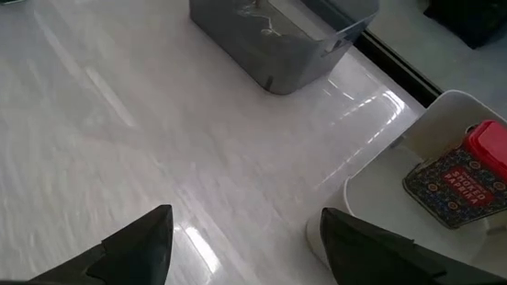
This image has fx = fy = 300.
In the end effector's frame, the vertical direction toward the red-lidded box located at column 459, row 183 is down.
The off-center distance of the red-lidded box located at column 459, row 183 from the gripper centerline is 7.8 inches right.
